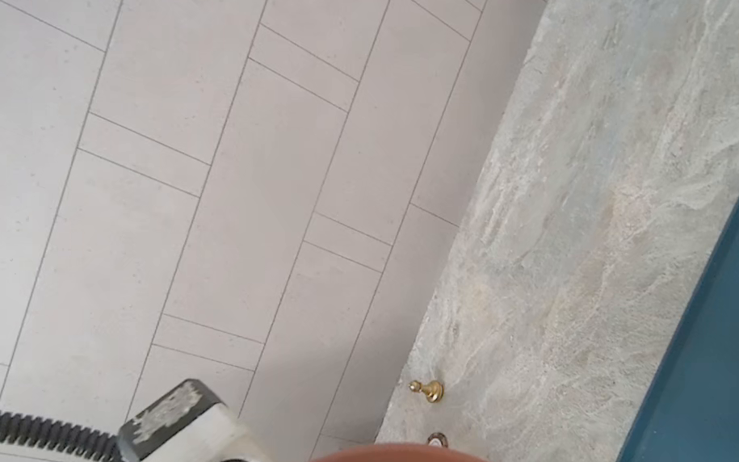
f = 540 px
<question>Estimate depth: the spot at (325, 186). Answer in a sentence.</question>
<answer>The spot at (325, 186) lies at roughly 713 millimeters from the camera.</answer>
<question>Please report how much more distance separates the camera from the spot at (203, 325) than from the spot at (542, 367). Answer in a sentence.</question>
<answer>Along the optical axis, the spot at (203, 325) lies beyond the spot at (542, 367) by 178 millimeters.</answer>
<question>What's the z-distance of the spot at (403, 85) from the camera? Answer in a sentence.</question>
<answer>The camera sees the spot at (403, 85) at a depth of 727 millimeters.</answer>
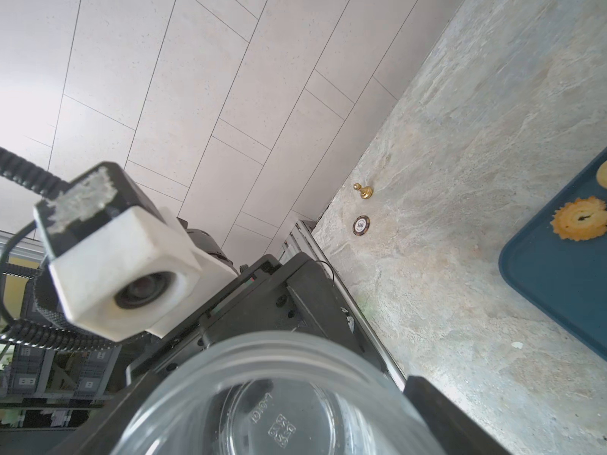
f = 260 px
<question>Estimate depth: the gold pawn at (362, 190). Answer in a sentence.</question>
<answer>The gold pawn at (362, 190) lies at roughly 544 millimeters from the camera.</answer>
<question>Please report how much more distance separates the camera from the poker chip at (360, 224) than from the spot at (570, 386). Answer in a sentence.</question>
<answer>Along the optical axis, the poker chip at (360, 224) lies beyond the spot at (570, 386) by 282 millimeters.</answer>
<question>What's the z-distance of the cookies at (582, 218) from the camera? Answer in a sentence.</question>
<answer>The camera sees the cookies at (582, 218) at a depth of 285 millimeters.</answer>
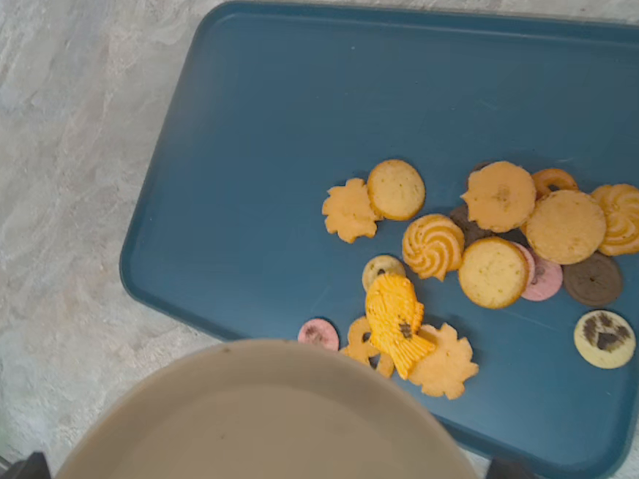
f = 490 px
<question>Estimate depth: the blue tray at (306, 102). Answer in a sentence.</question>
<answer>The blue tray at (306, 102) lies at roughly 407 millimeters from the camera.</answer>
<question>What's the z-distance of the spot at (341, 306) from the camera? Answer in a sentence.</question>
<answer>The camera sees the spot at (341, 306) at a depth of 371 millimeters.</answer>
